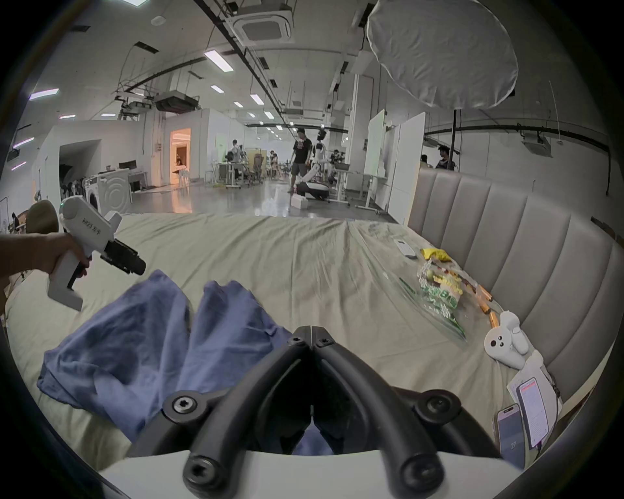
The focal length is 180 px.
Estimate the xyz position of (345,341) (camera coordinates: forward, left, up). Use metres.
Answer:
(0.287, -0.056, -0.157)

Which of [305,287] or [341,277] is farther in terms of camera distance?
[341,277]

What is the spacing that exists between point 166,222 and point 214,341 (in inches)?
31.08

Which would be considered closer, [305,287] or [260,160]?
[305,287]

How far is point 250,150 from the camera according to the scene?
18.663 ft

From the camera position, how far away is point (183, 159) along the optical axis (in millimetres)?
5511

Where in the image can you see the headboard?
[506, 256]

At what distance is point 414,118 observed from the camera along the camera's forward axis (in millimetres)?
2029

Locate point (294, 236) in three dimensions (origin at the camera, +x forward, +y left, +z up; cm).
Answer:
(68.0, 6.6, 4.7)

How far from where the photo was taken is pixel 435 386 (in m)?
0.194

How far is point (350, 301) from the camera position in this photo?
38.3 centimetres

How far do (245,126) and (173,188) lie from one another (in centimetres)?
363.6

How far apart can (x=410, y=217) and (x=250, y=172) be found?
18.820 feet

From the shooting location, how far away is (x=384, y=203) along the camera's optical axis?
340.8 centimetres

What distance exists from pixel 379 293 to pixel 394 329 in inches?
4.35

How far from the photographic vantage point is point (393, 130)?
2939 millimetres

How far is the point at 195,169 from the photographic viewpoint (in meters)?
5.636

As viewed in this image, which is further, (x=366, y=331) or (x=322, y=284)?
(x=322, y=284)
